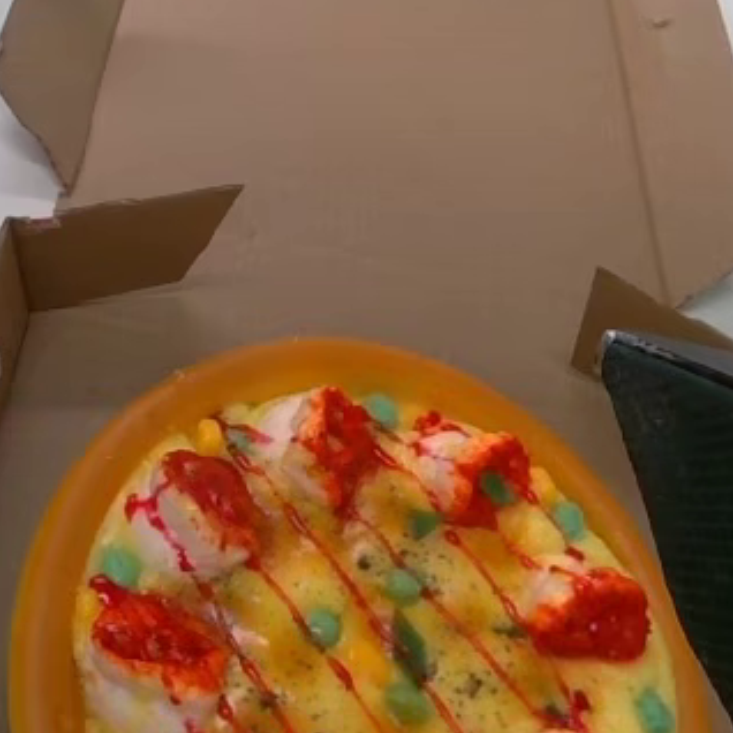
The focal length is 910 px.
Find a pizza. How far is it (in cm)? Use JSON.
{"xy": [353, 616], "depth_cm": 21.5}
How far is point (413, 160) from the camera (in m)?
0.325
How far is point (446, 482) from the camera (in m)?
0.235
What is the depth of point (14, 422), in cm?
24.3
